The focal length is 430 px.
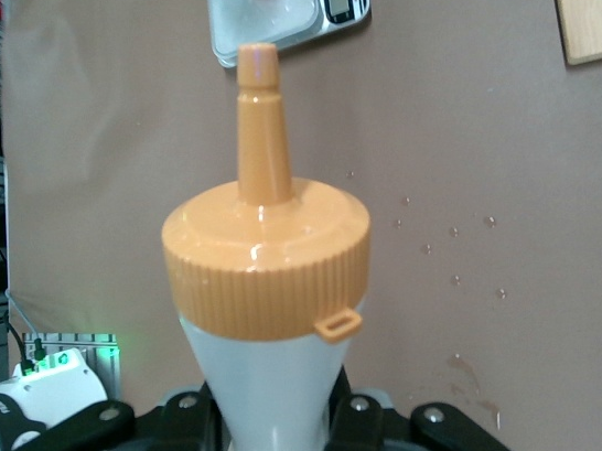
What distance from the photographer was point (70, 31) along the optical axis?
2.324ft

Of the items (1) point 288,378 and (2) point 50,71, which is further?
(2) point 50,71

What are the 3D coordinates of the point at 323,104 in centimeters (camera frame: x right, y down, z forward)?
(2.7, -14.3, 49.8)

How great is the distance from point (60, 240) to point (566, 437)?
733 millimetres

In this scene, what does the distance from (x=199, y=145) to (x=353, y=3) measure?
0.266 m

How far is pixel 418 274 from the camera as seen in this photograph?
1.456 ft

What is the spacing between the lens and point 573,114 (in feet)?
1.252

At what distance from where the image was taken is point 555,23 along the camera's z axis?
0.389 metres

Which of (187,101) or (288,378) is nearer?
(288,378)

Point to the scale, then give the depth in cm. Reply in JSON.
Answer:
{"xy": [287, 10], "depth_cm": 48.0}

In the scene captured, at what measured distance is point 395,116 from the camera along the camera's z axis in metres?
0.458

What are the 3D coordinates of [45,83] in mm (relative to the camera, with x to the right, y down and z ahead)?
(-438, -245, 732)

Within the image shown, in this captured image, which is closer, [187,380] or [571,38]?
[571,38]

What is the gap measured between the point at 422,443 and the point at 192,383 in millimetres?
529

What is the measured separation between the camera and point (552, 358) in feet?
1.267

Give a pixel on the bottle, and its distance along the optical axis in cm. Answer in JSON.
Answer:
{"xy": [268, 269], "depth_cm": 8.9}

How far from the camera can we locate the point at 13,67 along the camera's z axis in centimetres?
77.2

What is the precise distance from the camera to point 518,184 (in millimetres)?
402

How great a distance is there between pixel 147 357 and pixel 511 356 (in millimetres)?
473
